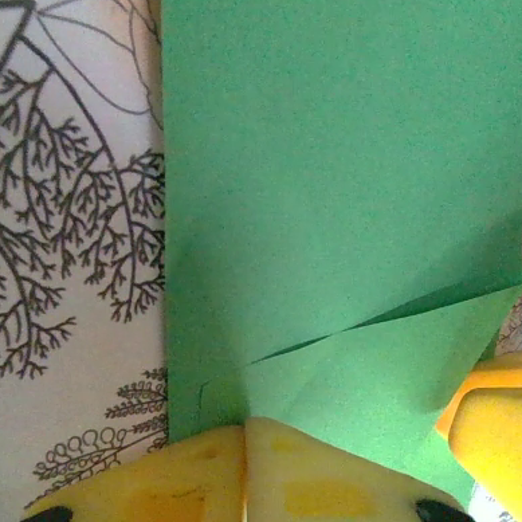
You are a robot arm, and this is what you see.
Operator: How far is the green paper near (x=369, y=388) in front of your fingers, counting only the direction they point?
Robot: The fingertips would draw even with the green paper near (x=369, y=388) after a forward move of 1.8 centimeters.
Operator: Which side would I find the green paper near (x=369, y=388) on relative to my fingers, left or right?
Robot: The lateral correction needed for the green paper near (x=369, y=388) is to the right.
